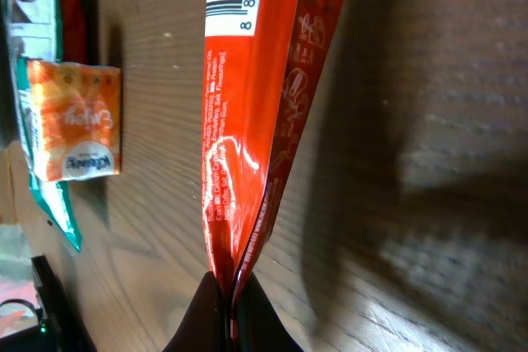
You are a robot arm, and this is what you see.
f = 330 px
I'd like the real length of the orange snack packet located at (75, 140), please. (Unit: centimeters) Roughly is fine.
7
